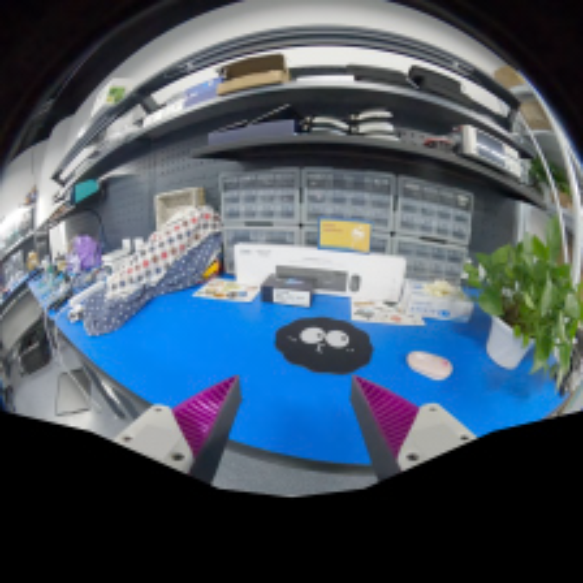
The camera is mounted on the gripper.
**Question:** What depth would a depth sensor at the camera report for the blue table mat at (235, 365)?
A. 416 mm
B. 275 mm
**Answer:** A

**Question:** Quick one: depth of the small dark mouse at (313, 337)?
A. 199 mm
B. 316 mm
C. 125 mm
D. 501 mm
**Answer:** D

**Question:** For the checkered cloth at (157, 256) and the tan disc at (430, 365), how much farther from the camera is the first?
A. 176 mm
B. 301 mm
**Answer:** B

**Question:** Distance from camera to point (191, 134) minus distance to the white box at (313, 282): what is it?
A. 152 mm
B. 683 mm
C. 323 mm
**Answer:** A

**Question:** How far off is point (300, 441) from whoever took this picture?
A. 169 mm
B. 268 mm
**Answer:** B

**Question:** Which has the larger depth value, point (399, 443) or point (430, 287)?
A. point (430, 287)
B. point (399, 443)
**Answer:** A

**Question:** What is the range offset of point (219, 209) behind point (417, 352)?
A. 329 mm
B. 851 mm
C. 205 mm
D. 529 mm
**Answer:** D

